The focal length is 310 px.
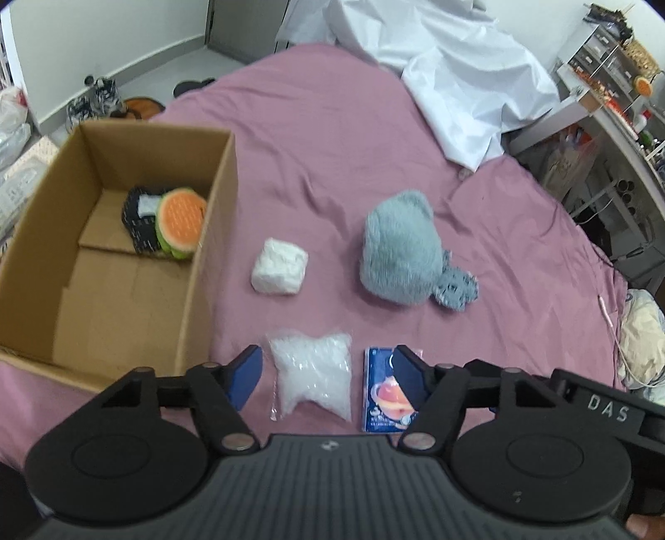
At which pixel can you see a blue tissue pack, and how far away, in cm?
[388, 391], 22.8 cm

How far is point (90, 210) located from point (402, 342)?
32.5cm

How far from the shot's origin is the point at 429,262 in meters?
0.237

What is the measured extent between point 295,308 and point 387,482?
0.708ft

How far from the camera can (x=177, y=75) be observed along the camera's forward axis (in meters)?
0.989

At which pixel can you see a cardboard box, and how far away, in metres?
(216, 199), 0.187 metres

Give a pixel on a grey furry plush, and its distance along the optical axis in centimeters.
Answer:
[401, 246], 23.4 centimeters

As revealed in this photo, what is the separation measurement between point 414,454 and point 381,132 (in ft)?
1.373

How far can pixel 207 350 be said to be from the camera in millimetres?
205

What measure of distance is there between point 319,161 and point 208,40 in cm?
140.8

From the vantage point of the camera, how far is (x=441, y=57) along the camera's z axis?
0.489 metres

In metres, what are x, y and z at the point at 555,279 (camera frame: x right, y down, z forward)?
(0.346, 0.003, 0.380)

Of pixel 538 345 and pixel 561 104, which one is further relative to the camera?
pixel 561 104

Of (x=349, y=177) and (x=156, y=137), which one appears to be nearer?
(x=156, y=137)

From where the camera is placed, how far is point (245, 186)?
295 millimetres

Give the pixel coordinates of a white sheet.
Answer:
(449, 70)

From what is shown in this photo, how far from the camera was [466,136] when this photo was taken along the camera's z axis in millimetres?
440

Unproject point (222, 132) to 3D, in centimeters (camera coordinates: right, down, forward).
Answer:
(-8.0, -10.9, 20.5)

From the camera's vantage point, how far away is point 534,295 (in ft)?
1.131

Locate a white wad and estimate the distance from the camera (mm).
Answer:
[279, 267], 248 mm

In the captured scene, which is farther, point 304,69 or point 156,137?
point 304,69

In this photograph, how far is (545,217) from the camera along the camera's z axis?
0.429 metres
